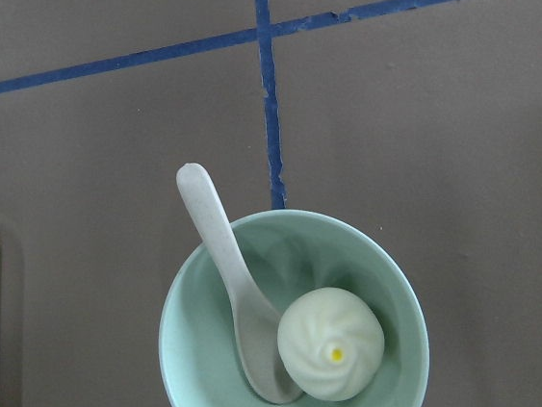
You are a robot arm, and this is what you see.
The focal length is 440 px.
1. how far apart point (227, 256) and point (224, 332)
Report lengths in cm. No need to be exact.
Around 5 centimeters, point to point.
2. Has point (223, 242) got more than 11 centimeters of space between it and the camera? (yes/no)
yes
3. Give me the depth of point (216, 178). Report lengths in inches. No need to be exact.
It's about 12 inches away.
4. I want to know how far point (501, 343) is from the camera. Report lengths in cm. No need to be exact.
Looks like 26 centimeters.
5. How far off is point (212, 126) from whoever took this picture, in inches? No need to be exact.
Roughly 12 inches from the viewpoint.
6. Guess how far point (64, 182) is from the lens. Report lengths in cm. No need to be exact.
That's 33 centimeters.
